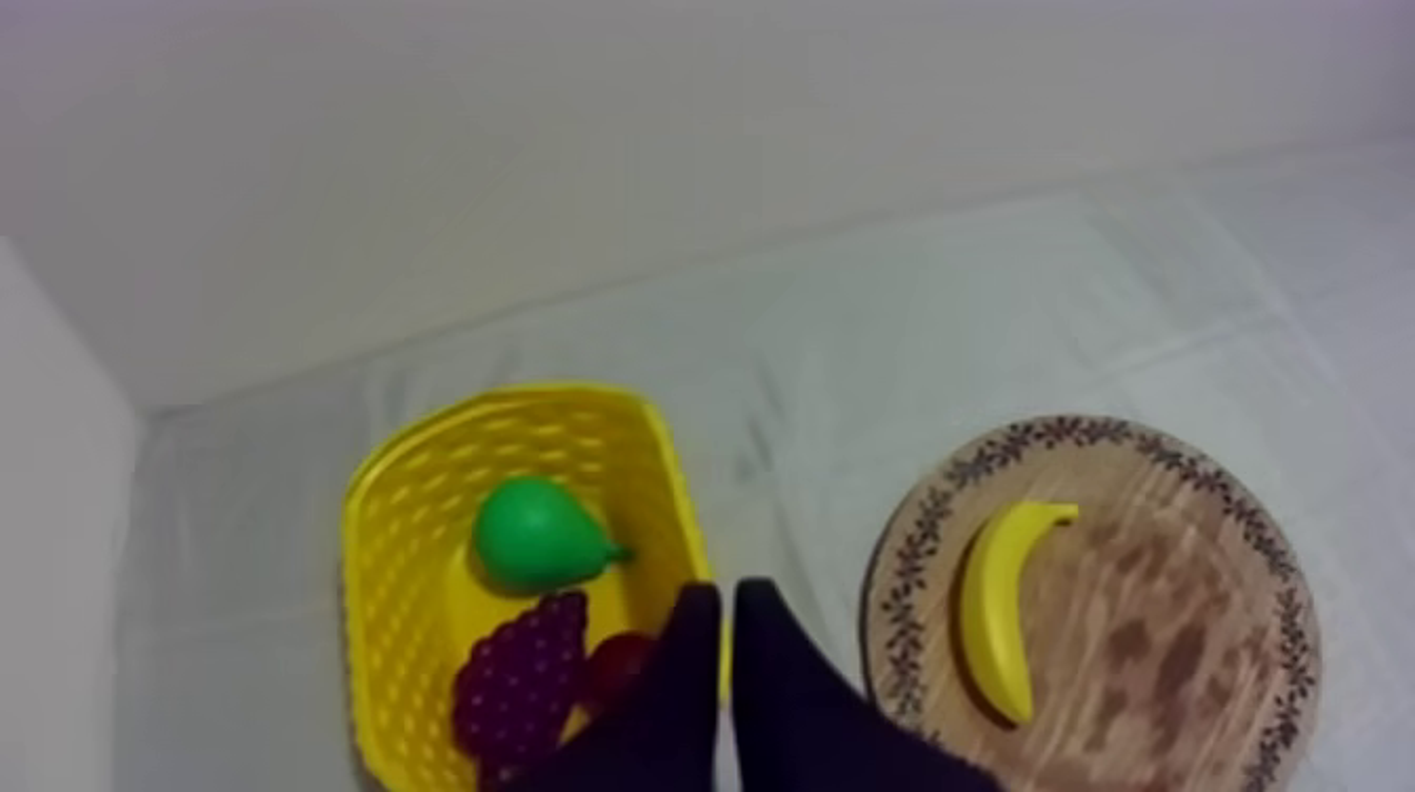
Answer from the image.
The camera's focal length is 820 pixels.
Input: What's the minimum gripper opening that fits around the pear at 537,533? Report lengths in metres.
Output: around 0.077 m
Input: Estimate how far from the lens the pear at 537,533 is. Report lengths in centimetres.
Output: around 48.2 cm
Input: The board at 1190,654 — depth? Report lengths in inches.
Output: around 17.1 in
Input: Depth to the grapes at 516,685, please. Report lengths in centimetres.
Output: around 43.6 cm
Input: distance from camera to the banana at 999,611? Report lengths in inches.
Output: around 17.4 in
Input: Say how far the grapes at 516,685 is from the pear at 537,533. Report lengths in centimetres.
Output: around 9.4 cm
